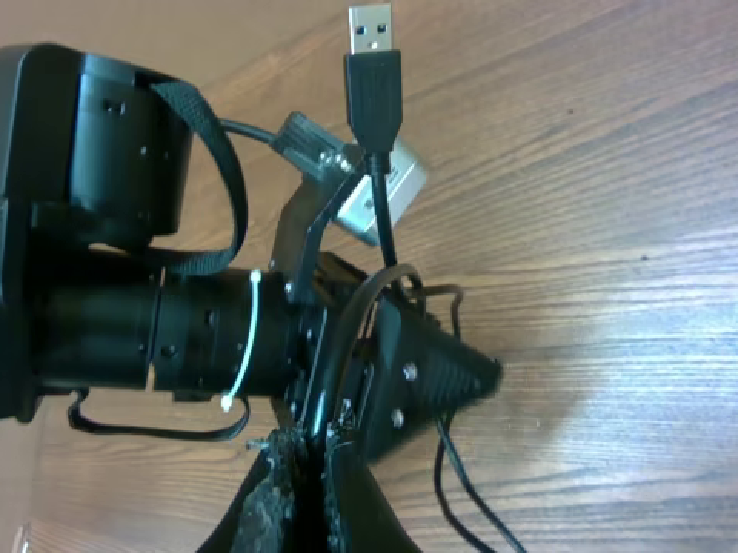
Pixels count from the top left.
Prompt: Along the viewing direction, how far away is the spot at <648, 76>?
A: 42.4 centimeters
B: 10.9 centimeters
C: 21.5 centimeters
D: 5.5 centimeters
Response: A: 42.4 centimeters

Prompt: Which is the closer of the two, the spot at <482, 370> or the spot at <557, 472>?
A: the spot at <557, 472>
B: the spot at <482, 370>
Response: B: the spot at <482, 370>

Prompt: How distant is the spot at <648, 76> from the spot at <603, 280>?
A: 17.3 centimeters
B: 31.7 centimeters
Response: A: 17.3 centimeters

Prompt: In this image, which is closer: the spot at <236, 100> or the spot at <603, 280>?
A: the spot at <236, 100>
B: the spot at <603, 280>
Response: B: the spot at <603, 280>

Prompt: How far back from the lens is the spot at <503, 429>?
A: 154.1 centimeters
B: 41.8 centimeters
C: 295.9 centimeters
D: 80.2 centimeters
Response: B: 41.8 centimeters

